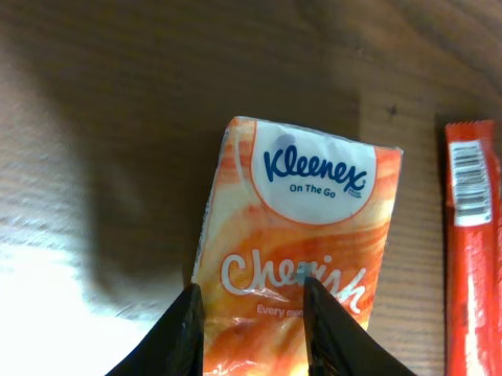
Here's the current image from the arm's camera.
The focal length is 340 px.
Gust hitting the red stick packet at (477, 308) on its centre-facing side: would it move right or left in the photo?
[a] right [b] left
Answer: a
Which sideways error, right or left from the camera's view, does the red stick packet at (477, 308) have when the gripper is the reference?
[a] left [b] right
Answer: b
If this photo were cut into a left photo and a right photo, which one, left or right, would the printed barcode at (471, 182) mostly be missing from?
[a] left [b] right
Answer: a
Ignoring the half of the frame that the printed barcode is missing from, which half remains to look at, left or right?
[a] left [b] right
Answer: b
